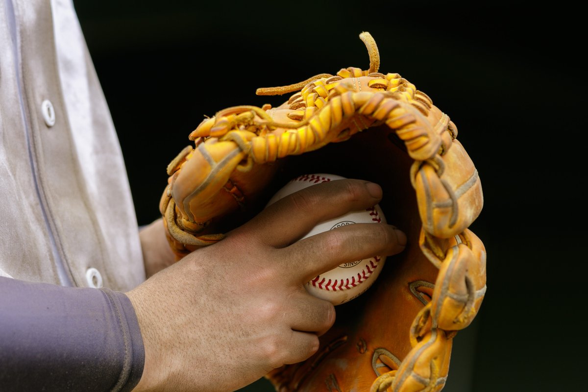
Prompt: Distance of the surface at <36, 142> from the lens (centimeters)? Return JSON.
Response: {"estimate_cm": 50.9}

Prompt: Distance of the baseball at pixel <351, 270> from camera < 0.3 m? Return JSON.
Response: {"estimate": false}

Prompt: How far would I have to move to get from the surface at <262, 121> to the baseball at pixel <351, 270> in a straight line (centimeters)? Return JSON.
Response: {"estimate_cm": 10.4}

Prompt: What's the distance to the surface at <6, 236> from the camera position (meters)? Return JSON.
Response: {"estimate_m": 0.452}

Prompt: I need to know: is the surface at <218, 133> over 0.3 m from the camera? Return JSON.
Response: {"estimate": true}

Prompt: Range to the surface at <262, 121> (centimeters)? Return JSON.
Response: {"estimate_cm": 41.9}

